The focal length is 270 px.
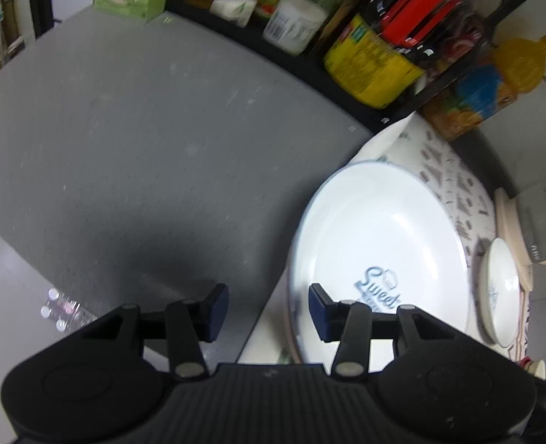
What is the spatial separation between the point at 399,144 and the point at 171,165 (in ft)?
0.907

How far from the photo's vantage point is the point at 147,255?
0.171 meters

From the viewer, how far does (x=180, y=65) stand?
23.0cm

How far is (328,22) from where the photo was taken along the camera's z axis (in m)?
0.248

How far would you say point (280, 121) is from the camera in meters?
0.254

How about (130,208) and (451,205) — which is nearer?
(130,208)

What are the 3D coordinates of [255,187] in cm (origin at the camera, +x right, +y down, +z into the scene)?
(-1.5, -2.8, 22.0)

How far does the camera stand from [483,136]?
16.14 inches

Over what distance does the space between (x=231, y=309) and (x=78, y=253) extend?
0.381 feet

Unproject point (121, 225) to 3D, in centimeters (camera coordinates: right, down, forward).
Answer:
(-10.5, 0.2, 16.9)

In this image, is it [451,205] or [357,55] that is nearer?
[357,55]

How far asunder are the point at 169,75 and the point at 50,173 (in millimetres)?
142

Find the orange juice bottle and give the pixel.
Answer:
(493,79)

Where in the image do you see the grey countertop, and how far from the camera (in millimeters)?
[144,145], 193 millimeters

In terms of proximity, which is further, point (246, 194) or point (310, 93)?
point (310, 93)

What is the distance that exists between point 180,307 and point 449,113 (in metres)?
0.452

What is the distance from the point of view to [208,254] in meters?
0.189

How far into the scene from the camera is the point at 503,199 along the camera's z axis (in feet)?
1.345

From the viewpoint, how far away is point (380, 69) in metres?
0.232
